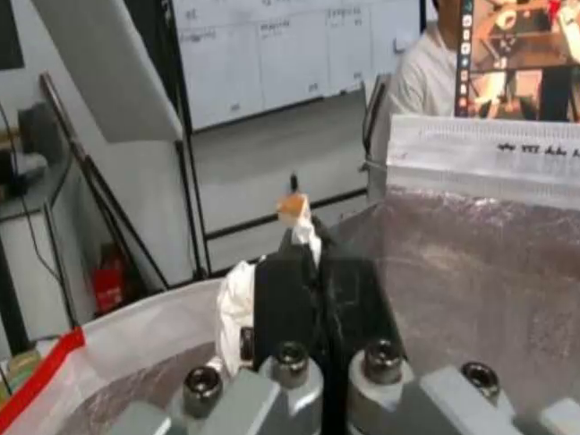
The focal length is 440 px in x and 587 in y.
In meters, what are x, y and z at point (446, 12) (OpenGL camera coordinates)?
(0.648, 0.641, -1.873)

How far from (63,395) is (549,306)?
0.26 metres

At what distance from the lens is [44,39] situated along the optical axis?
2369mm

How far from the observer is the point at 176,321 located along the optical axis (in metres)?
0.23

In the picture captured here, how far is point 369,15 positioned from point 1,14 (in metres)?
2.16

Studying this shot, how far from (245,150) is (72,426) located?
8.720 feet

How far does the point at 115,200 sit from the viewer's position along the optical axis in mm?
2508

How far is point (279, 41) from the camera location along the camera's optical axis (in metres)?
2.63

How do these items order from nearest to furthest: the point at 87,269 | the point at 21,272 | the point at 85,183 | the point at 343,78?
the point at 21,272, the point at 87,269, the point at 85,183, the point at 343,78

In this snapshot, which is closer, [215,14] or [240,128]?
[215,14]

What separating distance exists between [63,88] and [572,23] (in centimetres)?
240.2

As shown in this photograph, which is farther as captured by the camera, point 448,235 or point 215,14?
point 215,14

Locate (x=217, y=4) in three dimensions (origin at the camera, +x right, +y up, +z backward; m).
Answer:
(-0.409, 0.886, -2.443)

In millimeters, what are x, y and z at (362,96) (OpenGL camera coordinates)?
(490, 617, -3014)

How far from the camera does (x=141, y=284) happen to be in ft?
8.29

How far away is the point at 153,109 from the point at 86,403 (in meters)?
1.44

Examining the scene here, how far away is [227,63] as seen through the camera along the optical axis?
100.03 inches

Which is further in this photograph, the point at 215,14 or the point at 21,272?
the point at 215,14

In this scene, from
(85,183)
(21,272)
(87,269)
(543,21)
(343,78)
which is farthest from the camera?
(343,78)

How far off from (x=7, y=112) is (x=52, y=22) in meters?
1.02

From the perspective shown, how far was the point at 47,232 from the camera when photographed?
1.58 m

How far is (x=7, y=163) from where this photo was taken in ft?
5.55

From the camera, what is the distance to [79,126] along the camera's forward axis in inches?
98.18
